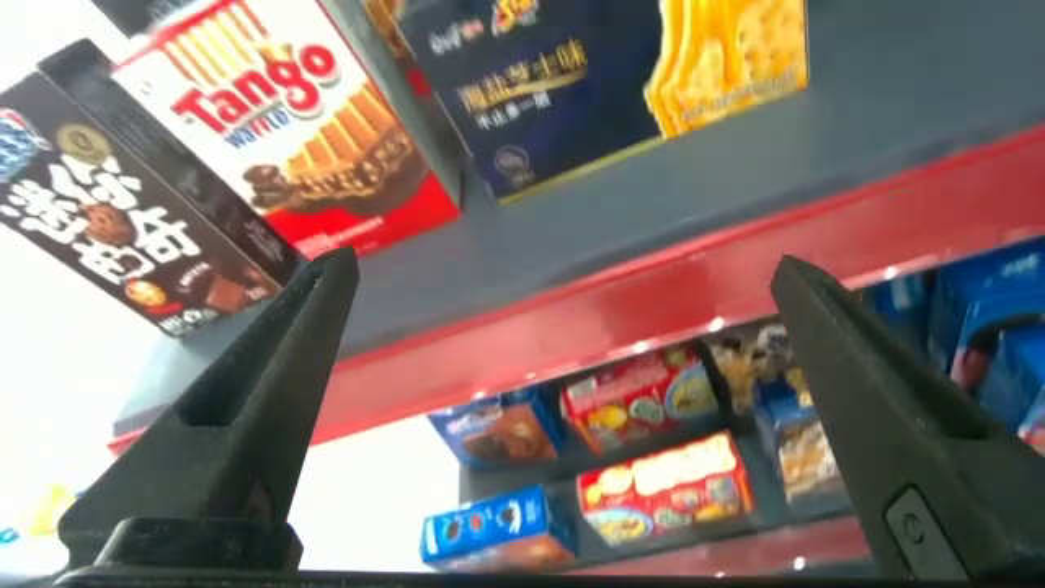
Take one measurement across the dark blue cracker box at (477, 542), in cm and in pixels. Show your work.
Real size ≈ 14.6 cm
Opposite edges: (421, 557), (566, 520)
Size in the image = sqrt((566 - 421)^2 + (557 - 520)^2) = 150 px
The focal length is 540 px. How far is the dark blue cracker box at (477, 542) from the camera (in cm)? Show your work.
Depth = focal length * real size / size in the image = 540 * 14.6 / 150 = 52.6 cm
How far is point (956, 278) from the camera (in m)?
0.462
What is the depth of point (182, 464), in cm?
7.2
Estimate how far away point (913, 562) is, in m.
0.078
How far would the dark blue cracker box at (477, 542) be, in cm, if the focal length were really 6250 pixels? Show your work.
Depth = focal length * real size / size in the image = 6250 * 14.6 / 150 = 608.3 cm
